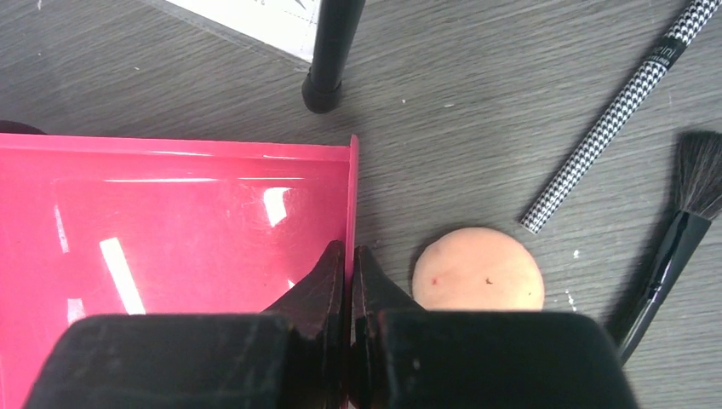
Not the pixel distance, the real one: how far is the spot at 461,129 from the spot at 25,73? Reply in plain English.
~26.3 cm
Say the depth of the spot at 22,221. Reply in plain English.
Its depth is about 16.3 cm.
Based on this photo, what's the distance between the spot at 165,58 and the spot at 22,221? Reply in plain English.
I get 10.8 cm.
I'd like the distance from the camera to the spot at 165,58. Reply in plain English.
Maybe 20.4 cm.
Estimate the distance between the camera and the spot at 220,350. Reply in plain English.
3.2 cm from the camera.
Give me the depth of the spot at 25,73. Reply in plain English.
About 22.5 cm.
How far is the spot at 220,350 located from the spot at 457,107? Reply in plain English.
I'd say 16.6 cm.
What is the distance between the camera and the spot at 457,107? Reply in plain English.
Depth: 17.5 cm.
